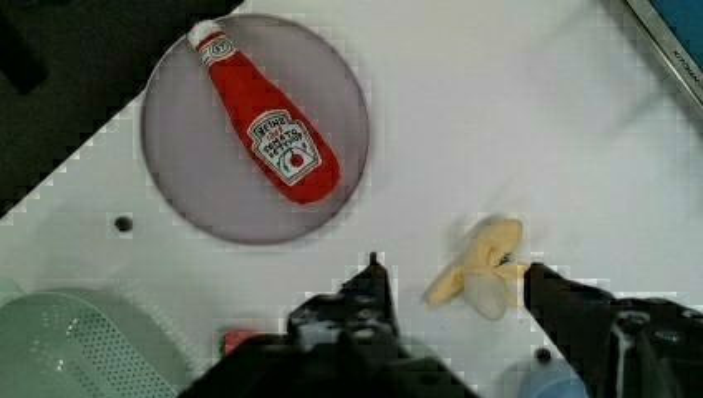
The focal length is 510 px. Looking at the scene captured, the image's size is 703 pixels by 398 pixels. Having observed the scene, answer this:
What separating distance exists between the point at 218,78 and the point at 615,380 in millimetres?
479

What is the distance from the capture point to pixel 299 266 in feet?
1.809

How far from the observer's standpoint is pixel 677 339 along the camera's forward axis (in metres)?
0.110

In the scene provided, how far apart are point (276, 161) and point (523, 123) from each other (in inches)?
10.91

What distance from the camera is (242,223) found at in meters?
0.546

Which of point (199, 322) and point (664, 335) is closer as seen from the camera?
point (664, 335)

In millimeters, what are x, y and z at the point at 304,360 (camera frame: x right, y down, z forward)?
(-11, 35, 106)

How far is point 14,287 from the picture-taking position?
0.532 meters

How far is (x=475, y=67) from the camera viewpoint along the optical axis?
0.571 m

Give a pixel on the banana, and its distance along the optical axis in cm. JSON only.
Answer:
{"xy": [479, 269], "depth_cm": 54.8}

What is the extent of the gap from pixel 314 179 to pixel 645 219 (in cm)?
37.4

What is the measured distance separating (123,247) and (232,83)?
0.209 metres

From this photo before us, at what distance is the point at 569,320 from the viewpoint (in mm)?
145

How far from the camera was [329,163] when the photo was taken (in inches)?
20.21

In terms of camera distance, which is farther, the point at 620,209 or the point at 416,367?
the point at 620,209

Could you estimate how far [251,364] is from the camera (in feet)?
0.313

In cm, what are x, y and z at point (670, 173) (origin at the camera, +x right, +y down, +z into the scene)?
(35.1, -2.3, 57.9)
